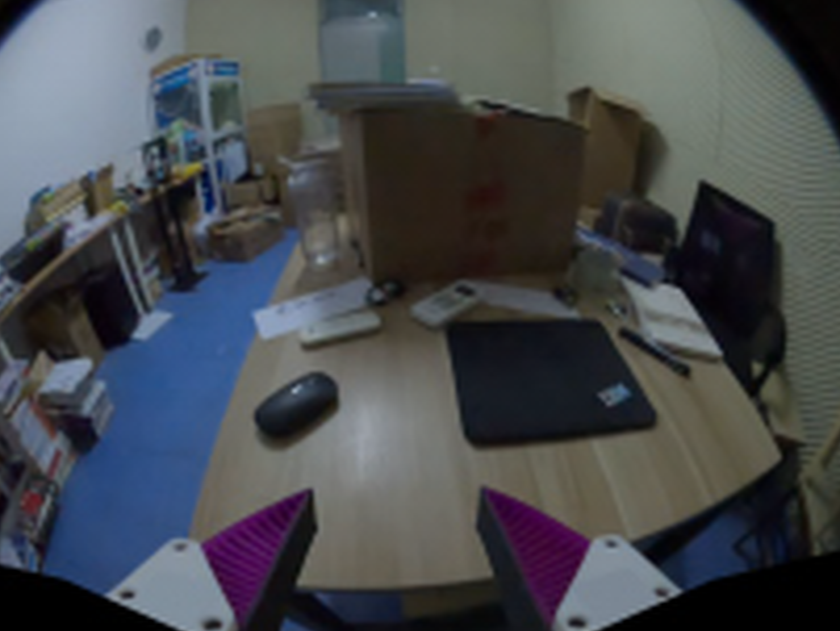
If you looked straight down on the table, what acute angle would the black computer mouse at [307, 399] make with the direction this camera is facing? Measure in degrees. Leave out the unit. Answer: 37
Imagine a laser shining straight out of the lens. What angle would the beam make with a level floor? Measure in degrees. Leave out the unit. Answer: 33
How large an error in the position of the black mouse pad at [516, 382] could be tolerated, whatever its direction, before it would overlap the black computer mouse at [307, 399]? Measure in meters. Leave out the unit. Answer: 0.136
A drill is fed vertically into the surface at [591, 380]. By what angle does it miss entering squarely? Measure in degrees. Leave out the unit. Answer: 0
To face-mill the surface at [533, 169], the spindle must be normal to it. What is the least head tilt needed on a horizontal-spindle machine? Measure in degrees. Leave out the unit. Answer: 1
